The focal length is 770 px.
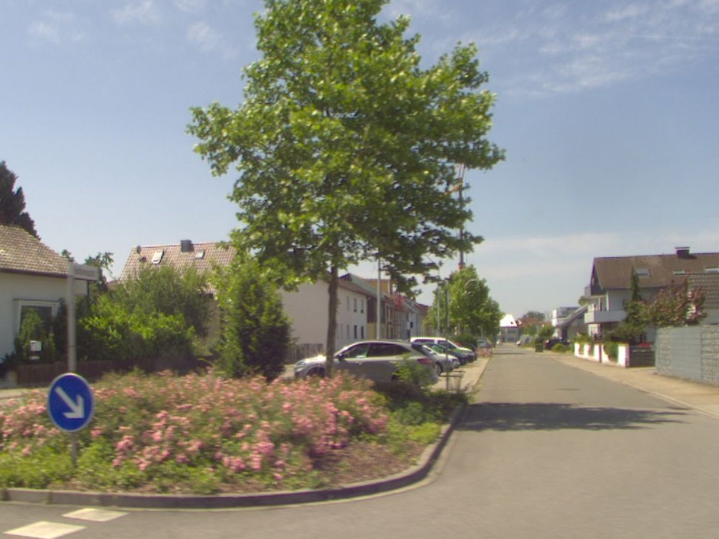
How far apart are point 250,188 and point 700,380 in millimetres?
18589

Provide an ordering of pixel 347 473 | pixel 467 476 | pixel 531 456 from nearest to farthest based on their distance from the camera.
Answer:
pixel 347 473
pixel 467 476
pixel 531 456

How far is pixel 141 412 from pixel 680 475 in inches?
257

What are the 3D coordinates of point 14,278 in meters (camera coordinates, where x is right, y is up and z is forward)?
(-14.04, -0.28, 29.99)

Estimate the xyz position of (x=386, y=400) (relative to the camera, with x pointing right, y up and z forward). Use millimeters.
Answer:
(519, -2627, 16239)

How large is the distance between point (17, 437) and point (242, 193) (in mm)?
10260

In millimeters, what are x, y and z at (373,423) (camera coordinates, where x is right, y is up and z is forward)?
(190, -2224, 11625)

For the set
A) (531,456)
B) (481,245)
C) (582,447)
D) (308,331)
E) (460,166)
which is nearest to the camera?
(531,456)

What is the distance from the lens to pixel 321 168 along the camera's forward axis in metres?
16.8

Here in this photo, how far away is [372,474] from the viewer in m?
9.00

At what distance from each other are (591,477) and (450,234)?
1058 cm

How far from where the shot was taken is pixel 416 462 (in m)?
9.87

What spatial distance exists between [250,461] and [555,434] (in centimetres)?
768

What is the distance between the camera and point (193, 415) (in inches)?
333

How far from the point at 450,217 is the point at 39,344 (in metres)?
17.3

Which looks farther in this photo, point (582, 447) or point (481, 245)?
point (481, 245)

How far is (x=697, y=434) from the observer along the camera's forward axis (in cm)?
1464

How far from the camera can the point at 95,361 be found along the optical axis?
31036 millimetres

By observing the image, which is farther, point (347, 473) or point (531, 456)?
point (531, 456)

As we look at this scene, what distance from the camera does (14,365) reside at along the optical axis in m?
27.6

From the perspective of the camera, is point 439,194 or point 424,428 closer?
point 424,428

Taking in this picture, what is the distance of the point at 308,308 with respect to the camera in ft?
230

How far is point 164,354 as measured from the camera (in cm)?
3534
